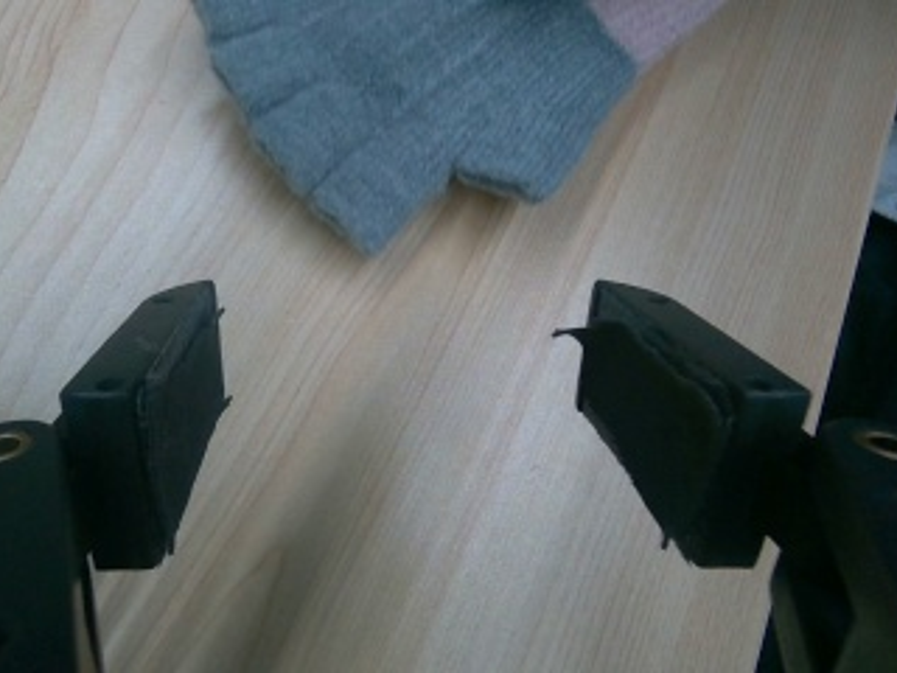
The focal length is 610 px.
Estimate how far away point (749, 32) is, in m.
0.22
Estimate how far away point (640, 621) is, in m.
0.16
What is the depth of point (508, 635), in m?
0.15
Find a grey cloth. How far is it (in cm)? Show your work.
Location: (399, 93)
Edges: (248, 126), (598, 126)
Apparent span = 598 − 248 = 350 px
Real span ≈ 10.4 cm
Depth = focal length × real span ÷ apparent span = 610 × 10.4 ÷ 350 = 18.1 cm
